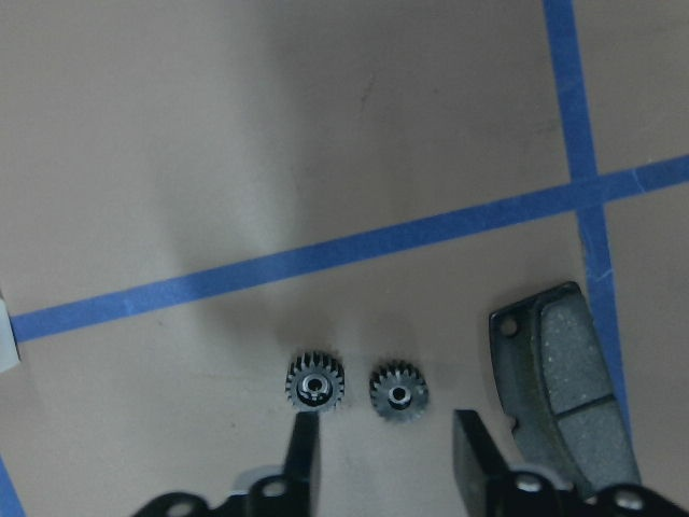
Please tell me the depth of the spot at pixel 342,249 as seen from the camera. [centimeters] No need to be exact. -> 18 centimeters.
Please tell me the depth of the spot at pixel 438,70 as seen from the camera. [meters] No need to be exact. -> 0.17 meters.
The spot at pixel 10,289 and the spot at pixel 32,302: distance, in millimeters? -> 9 millimeters.
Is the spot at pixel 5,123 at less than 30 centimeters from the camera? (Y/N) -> Y.
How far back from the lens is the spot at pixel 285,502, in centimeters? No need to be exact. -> 11 centimeters.
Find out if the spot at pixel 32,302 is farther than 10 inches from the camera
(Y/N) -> N.
